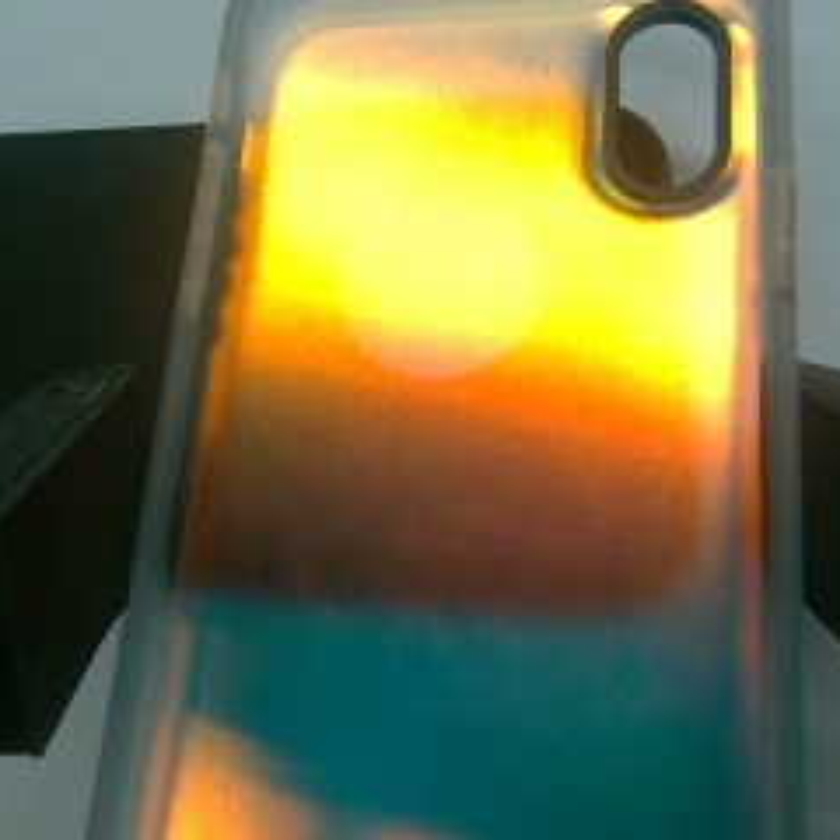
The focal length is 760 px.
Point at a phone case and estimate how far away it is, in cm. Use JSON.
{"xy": [460, 624], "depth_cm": 7.8}
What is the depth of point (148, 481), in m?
0.09
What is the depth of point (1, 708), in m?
0.07
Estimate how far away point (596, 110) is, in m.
0.09
